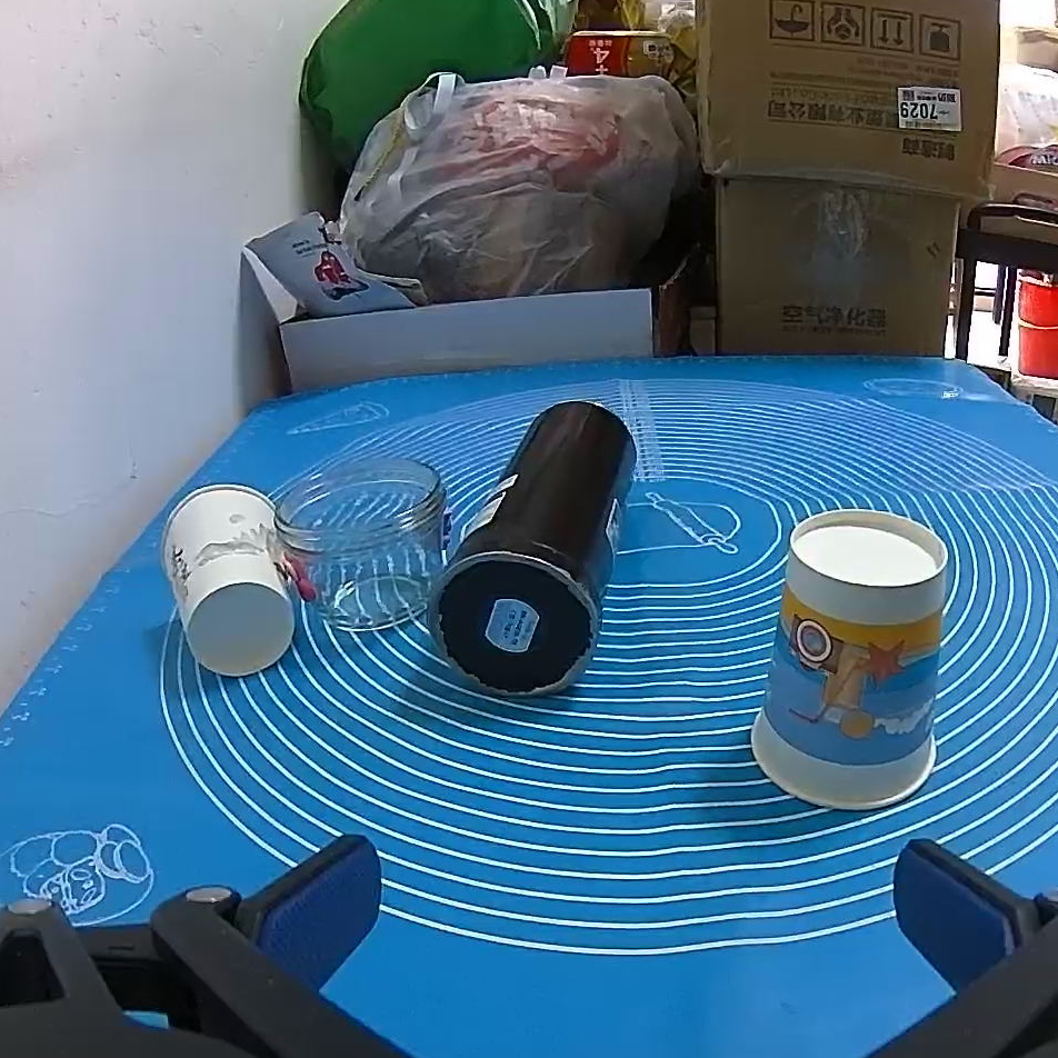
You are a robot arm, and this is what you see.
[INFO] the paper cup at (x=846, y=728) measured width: 5.5 centimeters
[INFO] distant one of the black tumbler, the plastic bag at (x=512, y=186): The plastic bag
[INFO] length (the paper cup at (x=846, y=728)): 10.5 centimeters
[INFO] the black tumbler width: 6.3 centimeters
